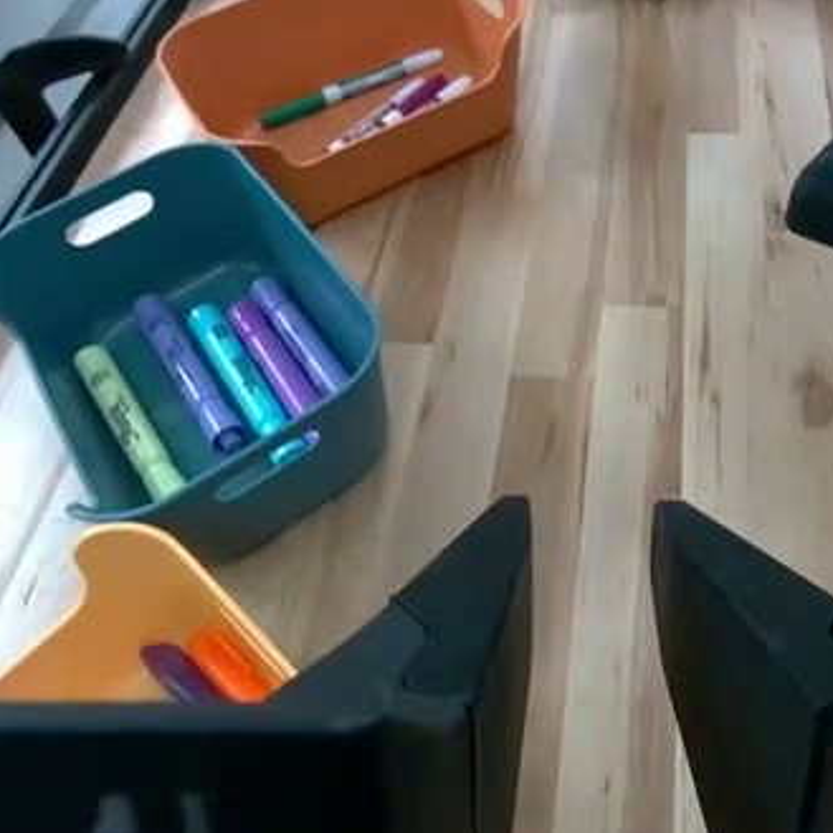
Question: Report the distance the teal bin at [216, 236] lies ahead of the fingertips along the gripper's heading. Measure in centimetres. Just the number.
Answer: 37.4

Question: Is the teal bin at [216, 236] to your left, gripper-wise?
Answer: Yes.

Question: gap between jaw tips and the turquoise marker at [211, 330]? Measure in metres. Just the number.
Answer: 0.375

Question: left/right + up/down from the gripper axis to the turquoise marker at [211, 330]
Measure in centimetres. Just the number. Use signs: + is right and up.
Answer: -18.0, -5.8

